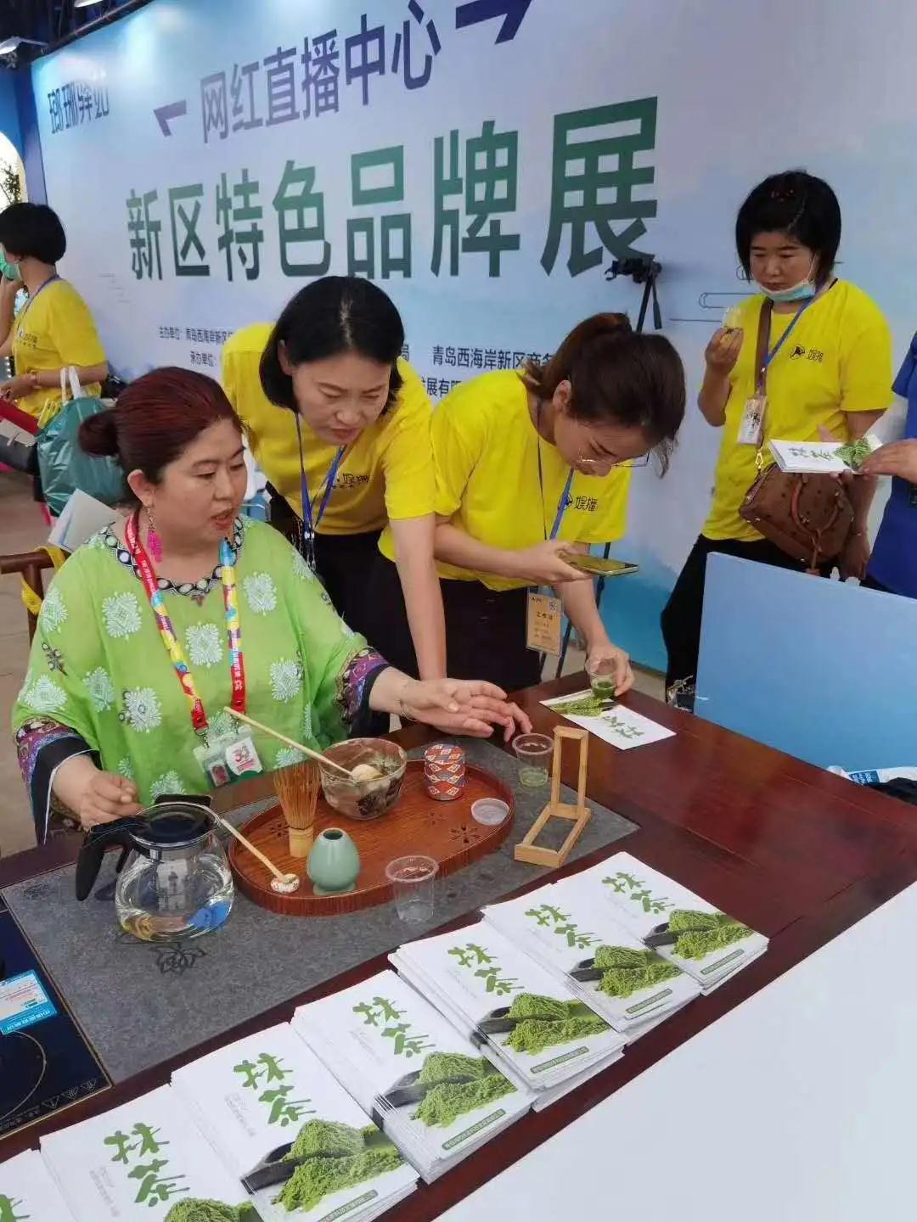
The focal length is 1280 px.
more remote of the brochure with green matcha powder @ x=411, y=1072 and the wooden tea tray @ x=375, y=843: the wooden tea tray
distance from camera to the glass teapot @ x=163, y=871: 1.45 m
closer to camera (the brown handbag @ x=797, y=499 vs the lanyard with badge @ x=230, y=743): the lanyard with badge
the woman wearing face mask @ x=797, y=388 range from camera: 2.73 m
